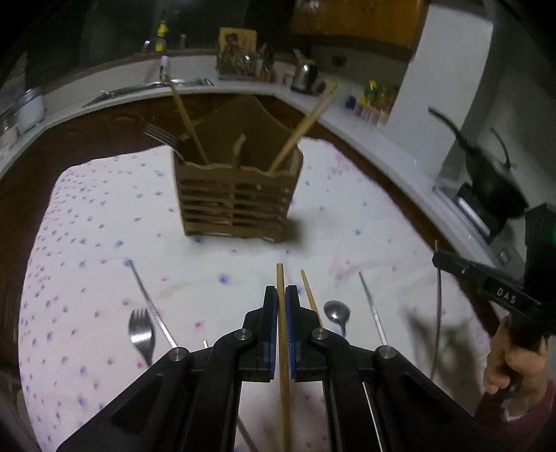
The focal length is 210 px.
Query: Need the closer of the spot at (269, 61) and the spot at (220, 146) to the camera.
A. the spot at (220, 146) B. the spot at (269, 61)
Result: A
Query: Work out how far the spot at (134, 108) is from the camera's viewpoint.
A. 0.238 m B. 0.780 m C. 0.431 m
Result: B
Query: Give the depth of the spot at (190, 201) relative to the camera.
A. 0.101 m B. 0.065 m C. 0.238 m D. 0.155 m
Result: C
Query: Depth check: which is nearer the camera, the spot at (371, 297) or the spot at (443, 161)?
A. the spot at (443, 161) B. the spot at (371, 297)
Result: B
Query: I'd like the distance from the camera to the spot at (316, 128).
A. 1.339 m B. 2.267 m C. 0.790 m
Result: C
